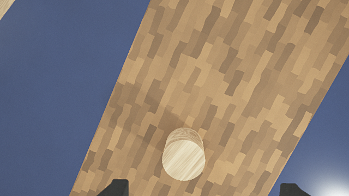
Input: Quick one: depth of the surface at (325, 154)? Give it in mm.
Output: 348 mm
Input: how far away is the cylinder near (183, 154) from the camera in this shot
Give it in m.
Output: 0.305 m
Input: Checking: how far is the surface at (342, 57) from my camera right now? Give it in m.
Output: 0.326 m
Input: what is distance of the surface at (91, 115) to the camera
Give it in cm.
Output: 35.7 cm
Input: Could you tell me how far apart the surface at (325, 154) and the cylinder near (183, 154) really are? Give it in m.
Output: 0.192 m
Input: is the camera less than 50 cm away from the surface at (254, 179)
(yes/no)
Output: Yes
